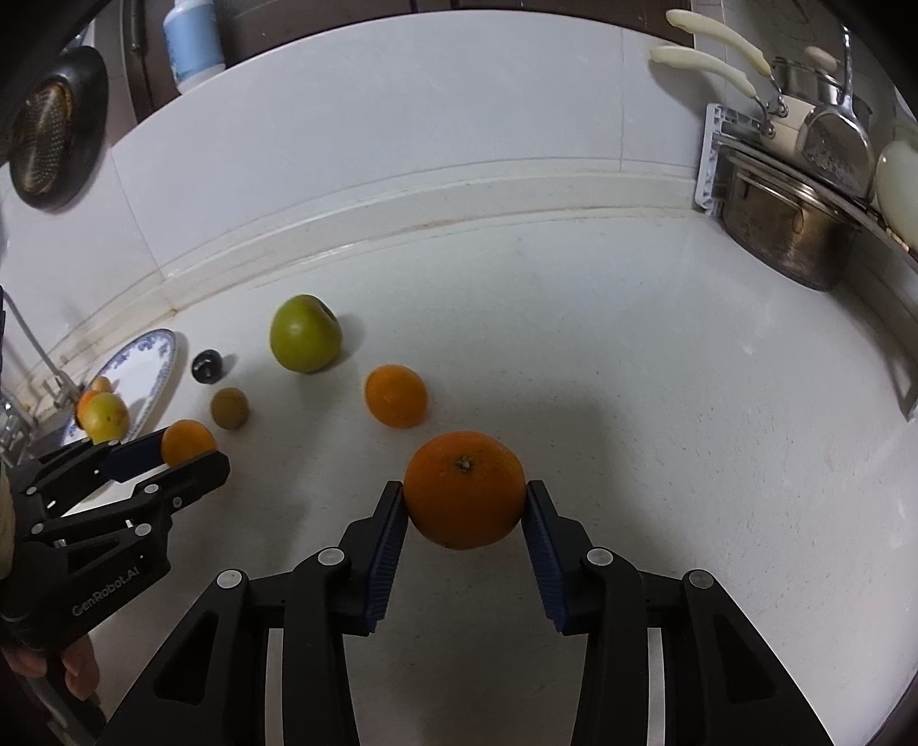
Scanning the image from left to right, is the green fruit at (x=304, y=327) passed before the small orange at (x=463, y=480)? yes
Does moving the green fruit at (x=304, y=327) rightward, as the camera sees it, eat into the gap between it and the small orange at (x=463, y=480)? yes
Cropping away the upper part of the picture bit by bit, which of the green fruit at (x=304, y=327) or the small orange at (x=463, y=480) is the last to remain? the small orange
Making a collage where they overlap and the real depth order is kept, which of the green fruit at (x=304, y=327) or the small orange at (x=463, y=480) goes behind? the green fruit
